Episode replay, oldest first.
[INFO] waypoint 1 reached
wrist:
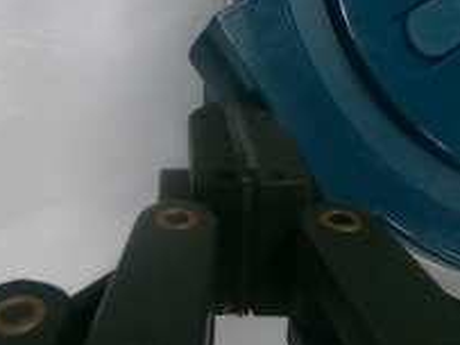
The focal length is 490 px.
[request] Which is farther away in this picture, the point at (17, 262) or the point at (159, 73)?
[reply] The point at (159, 73)
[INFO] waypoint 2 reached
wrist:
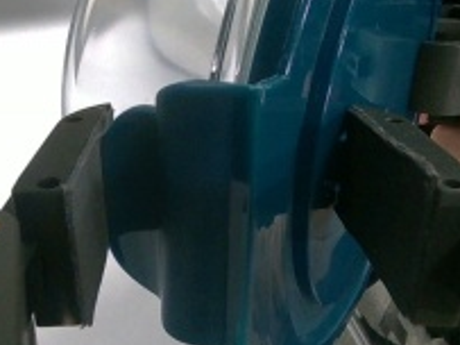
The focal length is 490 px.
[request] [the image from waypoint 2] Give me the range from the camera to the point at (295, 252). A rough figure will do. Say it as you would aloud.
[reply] One hundred fifteen millimetres
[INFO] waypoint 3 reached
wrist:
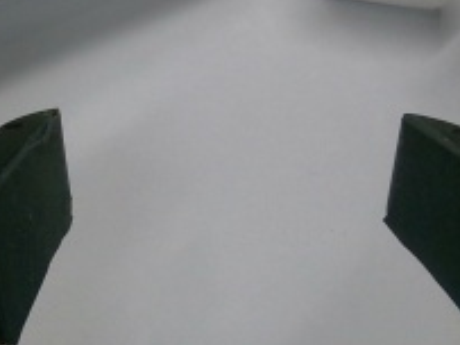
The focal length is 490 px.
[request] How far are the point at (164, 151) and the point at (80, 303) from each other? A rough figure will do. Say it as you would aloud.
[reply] Seventy-seven millimetres
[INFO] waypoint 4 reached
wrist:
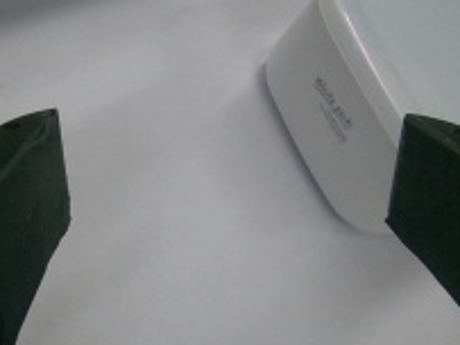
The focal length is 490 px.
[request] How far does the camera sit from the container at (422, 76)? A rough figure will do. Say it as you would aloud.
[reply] One hundred ninety-six millimetres
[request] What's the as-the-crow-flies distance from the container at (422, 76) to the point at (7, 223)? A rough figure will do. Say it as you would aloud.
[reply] One hundred sixty-nine millimetres
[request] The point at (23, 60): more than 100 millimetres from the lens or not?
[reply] Yes
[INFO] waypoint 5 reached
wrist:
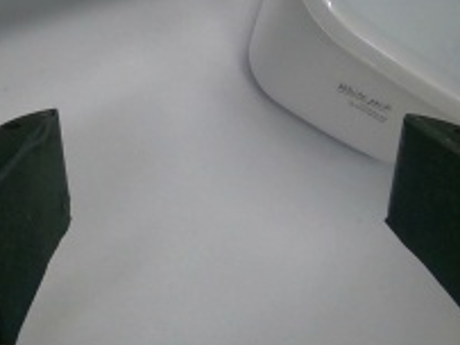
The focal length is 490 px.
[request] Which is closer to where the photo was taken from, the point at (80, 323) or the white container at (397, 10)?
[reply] The point at (80, 323)
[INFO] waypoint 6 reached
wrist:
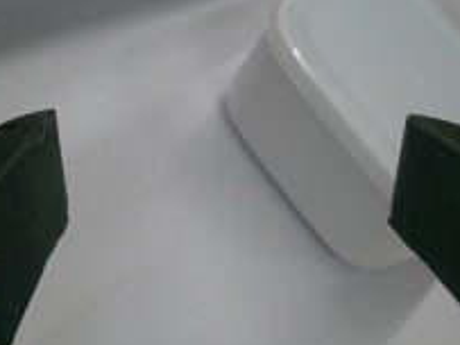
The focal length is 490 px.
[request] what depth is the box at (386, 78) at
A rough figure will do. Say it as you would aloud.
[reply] Two hundred six millimetres
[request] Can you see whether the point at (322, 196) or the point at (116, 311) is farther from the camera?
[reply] The point at (322, 196)
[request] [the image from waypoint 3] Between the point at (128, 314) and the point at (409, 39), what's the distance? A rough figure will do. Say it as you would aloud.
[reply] Two hundred fifty-nine millimetres
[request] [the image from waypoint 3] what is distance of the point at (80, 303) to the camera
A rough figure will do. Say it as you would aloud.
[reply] One hundred eighty-two millimetres
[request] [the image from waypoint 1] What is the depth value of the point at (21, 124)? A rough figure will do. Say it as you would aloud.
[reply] One hundred forty-four millimetres
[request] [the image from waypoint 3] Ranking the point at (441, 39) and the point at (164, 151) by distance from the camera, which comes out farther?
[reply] The point at (441, 39)
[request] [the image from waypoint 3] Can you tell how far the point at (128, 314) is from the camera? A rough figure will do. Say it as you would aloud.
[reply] One hundred eighty-six millimetres
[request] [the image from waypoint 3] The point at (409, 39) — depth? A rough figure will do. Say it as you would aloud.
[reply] Three hundred thirty-four millimetres
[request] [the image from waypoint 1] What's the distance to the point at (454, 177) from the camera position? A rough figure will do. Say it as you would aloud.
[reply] One hundred seventeen millimetres
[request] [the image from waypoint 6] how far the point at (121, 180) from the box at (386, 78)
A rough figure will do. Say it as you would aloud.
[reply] One hundred eighteen millimetres
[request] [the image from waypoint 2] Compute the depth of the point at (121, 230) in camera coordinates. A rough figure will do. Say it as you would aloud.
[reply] One hundred five millimetres
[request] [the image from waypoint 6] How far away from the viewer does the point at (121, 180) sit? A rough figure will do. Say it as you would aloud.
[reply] Two hundred four millimetres
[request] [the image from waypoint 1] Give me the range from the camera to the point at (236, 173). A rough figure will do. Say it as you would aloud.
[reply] Eighty-seven millimetres
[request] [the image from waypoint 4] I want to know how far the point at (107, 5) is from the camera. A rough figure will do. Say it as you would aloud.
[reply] Two hundred eighteen millimetres
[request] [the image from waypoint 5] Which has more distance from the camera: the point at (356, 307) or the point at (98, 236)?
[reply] The point at (356, 307)
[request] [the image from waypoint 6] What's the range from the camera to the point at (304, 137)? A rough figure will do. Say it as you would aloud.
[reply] Two hundred four millimetres
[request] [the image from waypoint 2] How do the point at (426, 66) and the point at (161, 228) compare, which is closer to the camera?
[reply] The point at (161, 228)
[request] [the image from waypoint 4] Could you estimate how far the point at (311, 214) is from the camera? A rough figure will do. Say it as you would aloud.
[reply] Two hundred twenty-four millimetres
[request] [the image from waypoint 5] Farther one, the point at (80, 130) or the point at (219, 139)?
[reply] The point at (219, 139)
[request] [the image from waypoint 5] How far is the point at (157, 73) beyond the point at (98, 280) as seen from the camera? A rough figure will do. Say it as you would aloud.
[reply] Forty-nine millimetres
